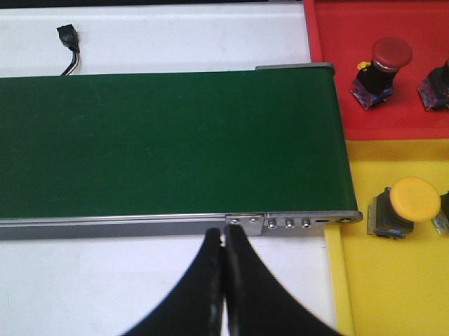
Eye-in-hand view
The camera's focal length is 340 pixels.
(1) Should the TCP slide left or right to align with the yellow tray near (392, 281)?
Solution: right
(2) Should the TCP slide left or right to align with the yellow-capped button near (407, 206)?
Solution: right
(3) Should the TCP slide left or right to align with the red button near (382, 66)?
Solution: right
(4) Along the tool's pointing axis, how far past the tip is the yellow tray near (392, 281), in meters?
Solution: 0.166
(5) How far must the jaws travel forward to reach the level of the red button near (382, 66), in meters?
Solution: 0.258
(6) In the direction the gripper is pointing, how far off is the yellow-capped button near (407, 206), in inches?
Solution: 5.8
